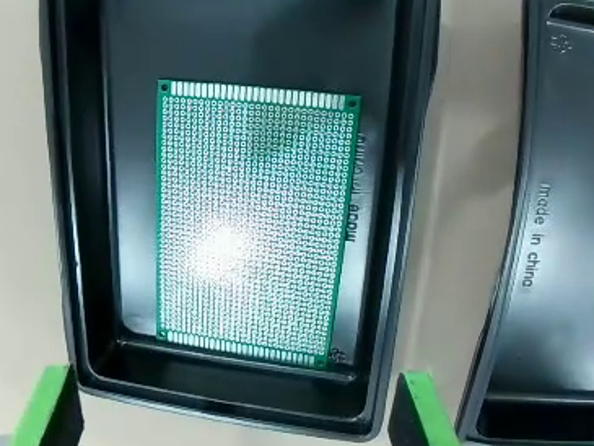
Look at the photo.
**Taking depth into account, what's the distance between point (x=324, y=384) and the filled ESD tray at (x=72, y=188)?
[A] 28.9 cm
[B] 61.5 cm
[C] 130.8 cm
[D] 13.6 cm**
D

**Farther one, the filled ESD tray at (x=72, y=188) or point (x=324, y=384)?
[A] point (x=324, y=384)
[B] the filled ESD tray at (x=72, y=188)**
A

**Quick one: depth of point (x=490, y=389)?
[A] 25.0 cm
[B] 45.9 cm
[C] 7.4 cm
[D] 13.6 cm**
A

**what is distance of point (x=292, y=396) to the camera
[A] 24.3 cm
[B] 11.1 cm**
A

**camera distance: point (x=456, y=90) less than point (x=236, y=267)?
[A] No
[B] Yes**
B

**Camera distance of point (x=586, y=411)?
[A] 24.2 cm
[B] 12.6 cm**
A

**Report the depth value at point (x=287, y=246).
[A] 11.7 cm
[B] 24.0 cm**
B

